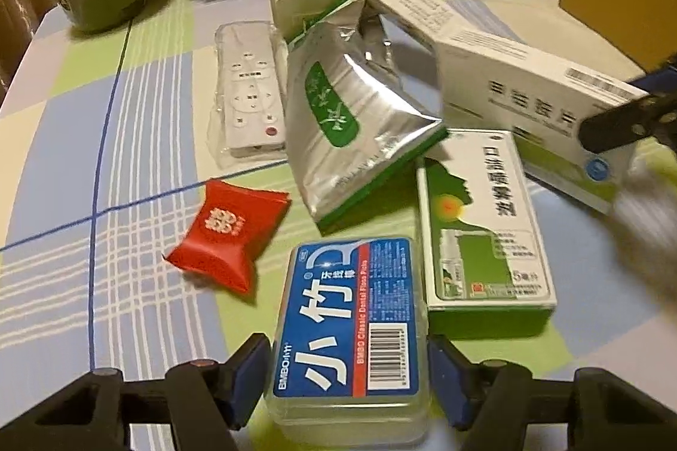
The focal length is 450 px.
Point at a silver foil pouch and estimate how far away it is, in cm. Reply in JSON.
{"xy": [354, 124], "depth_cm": 22.6}
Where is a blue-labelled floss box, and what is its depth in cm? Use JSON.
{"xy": [351, 327], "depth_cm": 14.2}
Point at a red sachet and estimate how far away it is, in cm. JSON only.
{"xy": [228, 232], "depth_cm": 21.3}
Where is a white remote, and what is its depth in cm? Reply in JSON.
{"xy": [249, 88], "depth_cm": 28.8}
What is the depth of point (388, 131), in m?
0.221
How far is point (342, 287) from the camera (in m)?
0.153
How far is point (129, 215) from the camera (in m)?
0.246
